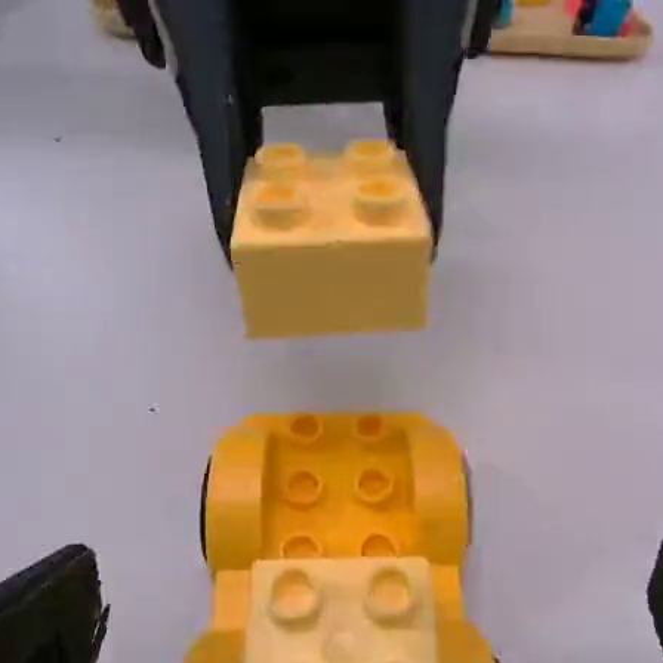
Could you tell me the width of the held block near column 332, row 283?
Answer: ~33 mm
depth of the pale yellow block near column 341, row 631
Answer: ~99 mm
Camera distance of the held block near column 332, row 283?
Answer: ~98 mm
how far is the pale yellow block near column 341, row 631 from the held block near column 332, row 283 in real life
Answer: ~59 mm
